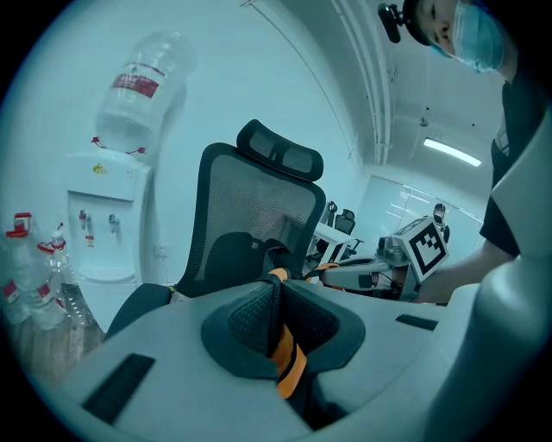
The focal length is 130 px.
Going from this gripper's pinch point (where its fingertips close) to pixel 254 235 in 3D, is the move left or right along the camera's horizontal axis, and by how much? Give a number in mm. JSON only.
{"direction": "left", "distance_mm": 87}

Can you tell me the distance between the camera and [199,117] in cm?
52.9

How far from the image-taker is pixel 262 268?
0.484 meters

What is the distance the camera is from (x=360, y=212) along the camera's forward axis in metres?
3.091

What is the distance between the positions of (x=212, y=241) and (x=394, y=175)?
4.055m

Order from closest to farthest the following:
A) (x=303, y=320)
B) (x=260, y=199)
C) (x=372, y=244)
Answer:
(x=303, y=320)
(x=260, y=199)
(x=372, y=244)

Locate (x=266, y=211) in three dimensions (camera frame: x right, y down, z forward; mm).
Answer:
(-40, -27, 489)

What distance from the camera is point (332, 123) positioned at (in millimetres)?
1391

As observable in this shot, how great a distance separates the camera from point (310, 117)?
110.2 centimetres

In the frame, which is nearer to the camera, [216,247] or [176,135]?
[216,247]

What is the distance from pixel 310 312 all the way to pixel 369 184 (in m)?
3.896

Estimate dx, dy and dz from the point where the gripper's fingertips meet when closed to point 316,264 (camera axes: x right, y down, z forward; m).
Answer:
(0.723, 0.807, 2.182)

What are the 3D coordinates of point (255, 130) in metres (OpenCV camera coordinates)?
(-0.077, -0.320, 0.422)

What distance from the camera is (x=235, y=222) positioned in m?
0.440

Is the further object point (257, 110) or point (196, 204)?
point (257, 110)

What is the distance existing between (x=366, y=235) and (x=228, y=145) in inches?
142.19

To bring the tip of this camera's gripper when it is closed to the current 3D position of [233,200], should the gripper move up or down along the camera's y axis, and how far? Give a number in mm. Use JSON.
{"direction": "up", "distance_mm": 115}

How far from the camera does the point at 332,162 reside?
1733 mm

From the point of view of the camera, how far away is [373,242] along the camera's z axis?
282.9 cm

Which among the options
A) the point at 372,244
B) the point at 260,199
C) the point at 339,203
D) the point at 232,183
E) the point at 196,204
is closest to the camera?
the point at 196,204

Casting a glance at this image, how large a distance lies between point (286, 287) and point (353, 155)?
9.594 ft

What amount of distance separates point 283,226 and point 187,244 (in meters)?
0.656

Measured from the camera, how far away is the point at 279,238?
51.5cm

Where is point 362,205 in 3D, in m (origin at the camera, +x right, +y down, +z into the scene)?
(2.252, -0.325, 3.057)

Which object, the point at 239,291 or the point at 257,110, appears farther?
the point at 257,110

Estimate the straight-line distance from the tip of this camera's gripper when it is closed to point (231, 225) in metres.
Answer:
0.363

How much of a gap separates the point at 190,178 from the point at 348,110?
236.2 cm
